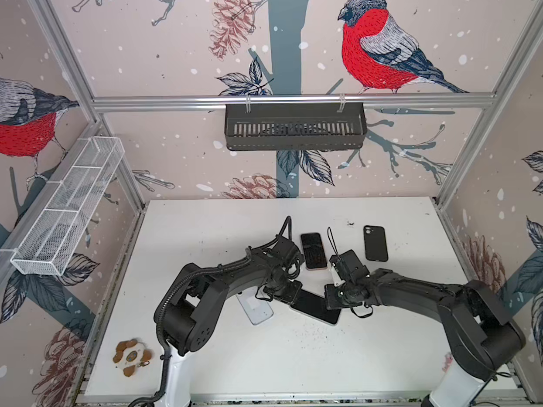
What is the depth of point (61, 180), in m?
0.788
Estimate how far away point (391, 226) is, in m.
1.163
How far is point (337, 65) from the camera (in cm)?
89.7
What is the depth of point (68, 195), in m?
0.810
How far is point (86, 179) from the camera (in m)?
0.875
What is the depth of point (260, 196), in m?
1.263
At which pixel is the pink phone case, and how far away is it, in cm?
(315, 255), 108.5 cm
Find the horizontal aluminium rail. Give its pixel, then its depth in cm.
(298, 100), 97.2 cm
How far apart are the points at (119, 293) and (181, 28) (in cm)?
78.2
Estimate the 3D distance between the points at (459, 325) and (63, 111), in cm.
104.5
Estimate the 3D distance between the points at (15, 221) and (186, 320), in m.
0.492
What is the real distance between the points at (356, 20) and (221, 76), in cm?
39.0
